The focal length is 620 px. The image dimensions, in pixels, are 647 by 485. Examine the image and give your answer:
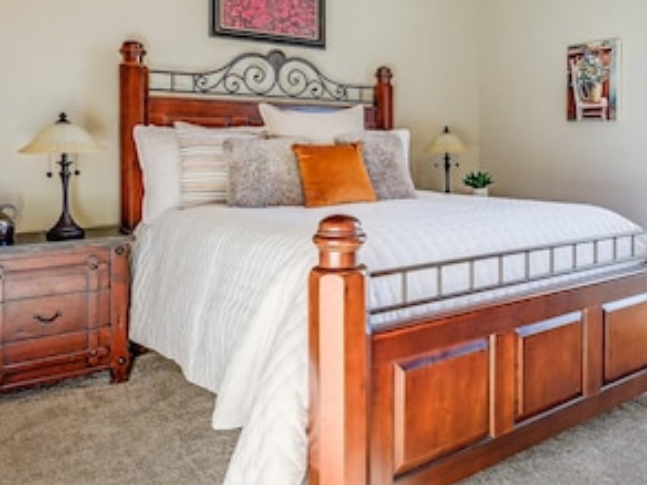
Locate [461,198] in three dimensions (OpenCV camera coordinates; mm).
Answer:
(786, -250, 3406)

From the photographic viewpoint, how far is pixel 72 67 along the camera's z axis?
359cm

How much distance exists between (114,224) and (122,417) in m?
1.21

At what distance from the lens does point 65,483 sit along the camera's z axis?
2.44 m

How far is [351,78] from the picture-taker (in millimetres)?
4375

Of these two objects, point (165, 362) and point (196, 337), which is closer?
point (196, 337)

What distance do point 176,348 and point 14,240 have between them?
3.31 feet

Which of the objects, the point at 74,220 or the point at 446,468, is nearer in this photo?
the point at 446,468

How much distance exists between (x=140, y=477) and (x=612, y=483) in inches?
62.8

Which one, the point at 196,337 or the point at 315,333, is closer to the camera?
the point at 315,333

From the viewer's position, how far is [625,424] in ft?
7.92

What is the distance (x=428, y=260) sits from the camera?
2026 millimetres

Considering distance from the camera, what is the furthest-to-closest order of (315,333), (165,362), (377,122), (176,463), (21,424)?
(377,122) > (165,362) > (21,424) > (176,463) > (315,333)

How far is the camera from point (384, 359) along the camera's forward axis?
1.75 metres

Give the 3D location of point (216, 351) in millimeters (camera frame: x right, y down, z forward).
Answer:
(-337, 357, 2378)

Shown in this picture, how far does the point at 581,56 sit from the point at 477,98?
1.16m

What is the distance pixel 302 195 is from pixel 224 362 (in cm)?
112

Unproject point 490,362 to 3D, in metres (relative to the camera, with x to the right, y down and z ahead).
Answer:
(0.54, 0.37, 1.96)

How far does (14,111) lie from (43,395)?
1.39 meters

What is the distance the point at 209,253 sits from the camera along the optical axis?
258 centimetres

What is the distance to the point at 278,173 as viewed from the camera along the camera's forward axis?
3.20 m

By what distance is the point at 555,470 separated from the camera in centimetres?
216

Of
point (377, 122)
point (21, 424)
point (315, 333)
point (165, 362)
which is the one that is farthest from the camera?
point (377, 122)
